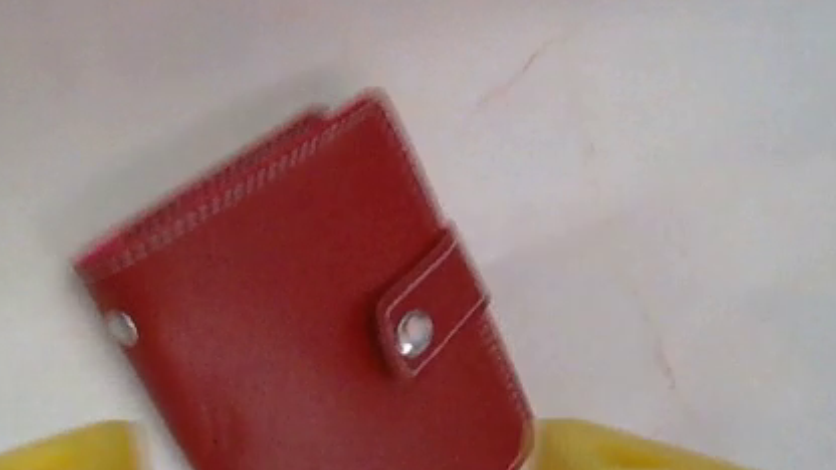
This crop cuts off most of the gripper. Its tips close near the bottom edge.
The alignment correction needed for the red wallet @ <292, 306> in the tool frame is 0.9 cm left and 3.1 cm down.
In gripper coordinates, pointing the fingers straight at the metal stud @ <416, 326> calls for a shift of 2.0 cm right and 4.1 cm down.
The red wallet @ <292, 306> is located 8.0 cm from the end effector's fingertips.
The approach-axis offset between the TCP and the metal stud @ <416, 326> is 8.0 cm.
